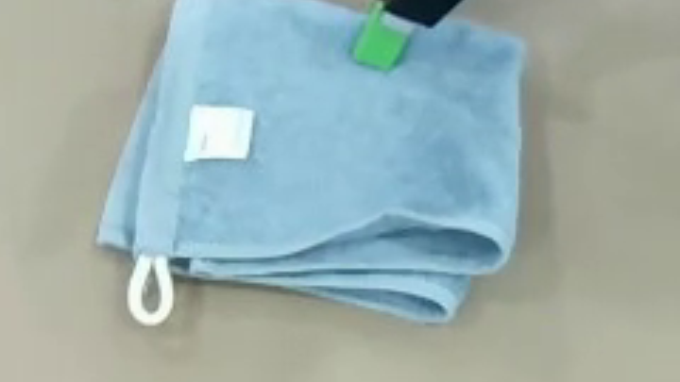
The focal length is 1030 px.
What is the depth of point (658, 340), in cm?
47.8
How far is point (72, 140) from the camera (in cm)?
51.7
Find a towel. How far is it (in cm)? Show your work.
Location: (298, 168)
Edges: (126, 149), (517, 167)
Size in pixels = √((517 − 126)² + (167 − 149)²) = 391 px
True size ≈ 19.4 cm
Depth = focal length × true size / size in pixels = 1030 × 19.4 / 391 = 51.1 cm
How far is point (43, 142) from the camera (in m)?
0.516
